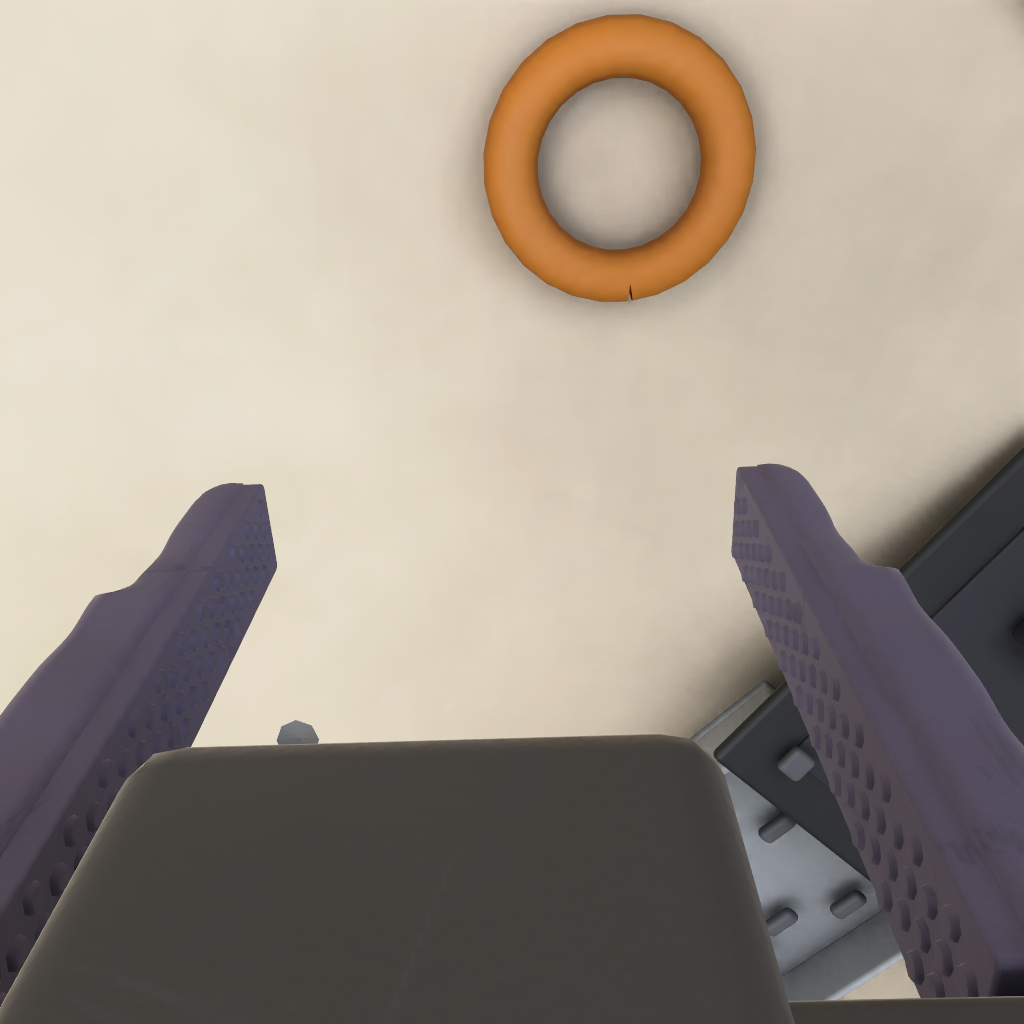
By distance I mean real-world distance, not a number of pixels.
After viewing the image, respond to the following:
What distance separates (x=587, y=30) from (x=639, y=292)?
0.055 m

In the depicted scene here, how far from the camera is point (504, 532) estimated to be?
25.7 centimetres

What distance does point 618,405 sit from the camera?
0.792 ft

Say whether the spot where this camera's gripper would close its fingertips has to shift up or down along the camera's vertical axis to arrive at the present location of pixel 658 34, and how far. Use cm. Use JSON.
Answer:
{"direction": "up", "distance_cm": 9.8}

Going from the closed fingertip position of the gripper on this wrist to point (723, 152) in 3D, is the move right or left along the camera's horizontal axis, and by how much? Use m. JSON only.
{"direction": "right", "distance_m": 0.047}

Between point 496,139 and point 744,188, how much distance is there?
5.5cm

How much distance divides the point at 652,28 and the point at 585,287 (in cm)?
5.4

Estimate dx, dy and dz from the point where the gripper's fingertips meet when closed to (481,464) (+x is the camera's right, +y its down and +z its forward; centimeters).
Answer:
(-0.6, -1.3, 8.0)

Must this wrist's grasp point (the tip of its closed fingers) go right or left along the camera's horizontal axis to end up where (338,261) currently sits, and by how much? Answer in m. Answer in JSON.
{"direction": "left", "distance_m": 0.039}

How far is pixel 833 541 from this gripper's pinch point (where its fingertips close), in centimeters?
5.8

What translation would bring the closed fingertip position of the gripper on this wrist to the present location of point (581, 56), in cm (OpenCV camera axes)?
(1.6, -9.4, 2.8)

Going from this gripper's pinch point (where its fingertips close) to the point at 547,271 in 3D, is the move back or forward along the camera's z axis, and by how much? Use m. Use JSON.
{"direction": "forward", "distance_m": 0.048}

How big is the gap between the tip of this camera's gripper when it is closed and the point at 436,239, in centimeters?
8.6

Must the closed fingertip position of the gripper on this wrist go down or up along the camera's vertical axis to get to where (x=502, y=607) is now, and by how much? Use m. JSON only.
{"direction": "down", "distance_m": 0.026}

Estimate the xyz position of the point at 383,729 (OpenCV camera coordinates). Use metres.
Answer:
(-0.038, 0.065, 0.287)

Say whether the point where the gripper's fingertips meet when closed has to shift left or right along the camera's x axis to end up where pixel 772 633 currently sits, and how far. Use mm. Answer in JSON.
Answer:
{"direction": "right", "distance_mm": 40}

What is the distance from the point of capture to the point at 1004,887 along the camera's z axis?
0.079 meters

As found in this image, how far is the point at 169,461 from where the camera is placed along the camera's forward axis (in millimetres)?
248

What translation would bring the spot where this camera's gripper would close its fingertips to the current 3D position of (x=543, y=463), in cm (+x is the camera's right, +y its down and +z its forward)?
(1.0, -1.4, 8.0)

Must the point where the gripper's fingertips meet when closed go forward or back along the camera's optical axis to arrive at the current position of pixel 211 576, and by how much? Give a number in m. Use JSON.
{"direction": "back", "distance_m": 0.031}
